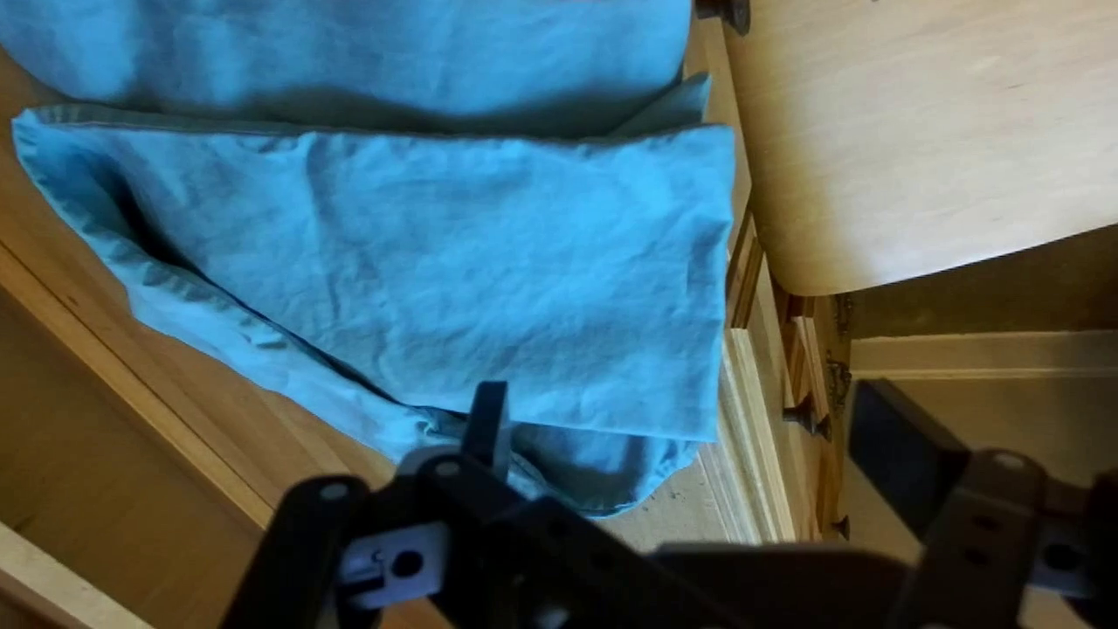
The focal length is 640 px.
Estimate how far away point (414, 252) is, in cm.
26.1
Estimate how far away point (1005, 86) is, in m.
0.501
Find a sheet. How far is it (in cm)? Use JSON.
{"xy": [489, 271], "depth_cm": 26.6}
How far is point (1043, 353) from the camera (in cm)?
106.0
